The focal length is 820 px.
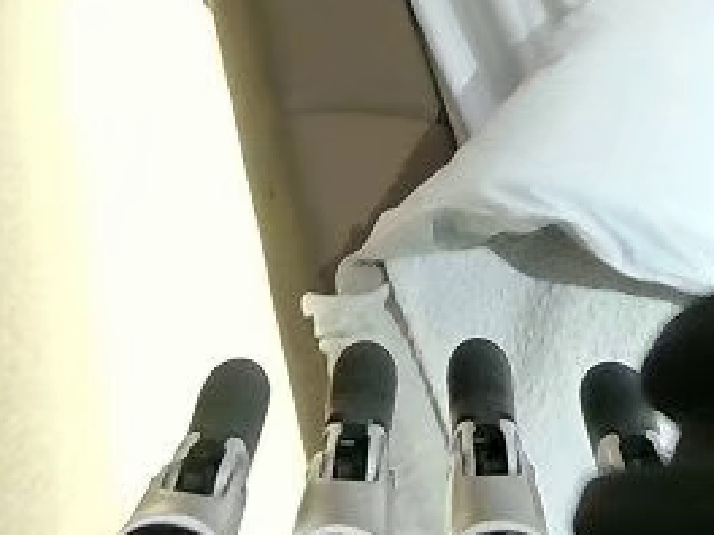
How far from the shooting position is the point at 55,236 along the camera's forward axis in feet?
2.32

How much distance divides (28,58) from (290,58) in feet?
0.81

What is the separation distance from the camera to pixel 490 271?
1.957 ft

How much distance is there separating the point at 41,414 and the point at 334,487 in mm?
599

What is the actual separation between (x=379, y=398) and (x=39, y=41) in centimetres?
72.6

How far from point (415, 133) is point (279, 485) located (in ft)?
1.03

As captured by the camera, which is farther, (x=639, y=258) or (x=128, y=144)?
(x=128, y=144)

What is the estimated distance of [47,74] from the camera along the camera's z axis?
74.7cm

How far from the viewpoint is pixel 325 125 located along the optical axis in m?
0.68

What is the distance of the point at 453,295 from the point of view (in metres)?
0.59

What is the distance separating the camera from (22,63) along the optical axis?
0.74 meters

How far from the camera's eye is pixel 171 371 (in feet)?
2.40

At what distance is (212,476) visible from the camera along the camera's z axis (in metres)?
0.12

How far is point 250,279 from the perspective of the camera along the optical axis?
2.621ft

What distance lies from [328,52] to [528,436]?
36.0 cm

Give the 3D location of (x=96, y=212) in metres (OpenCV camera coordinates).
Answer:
(-0.228, -0.052, 0.736)

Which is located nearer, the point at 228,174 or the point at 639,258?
the point at 639,258

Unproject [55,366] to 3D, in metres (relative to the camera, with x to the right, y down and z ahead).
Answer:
(-0.234, 0.073, 0.674)

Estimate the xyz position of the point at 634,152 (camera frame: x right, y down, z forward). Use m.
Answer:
(0.191, -0.080, 0.555)

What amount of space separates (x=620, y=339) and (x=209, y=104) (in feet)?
1.56
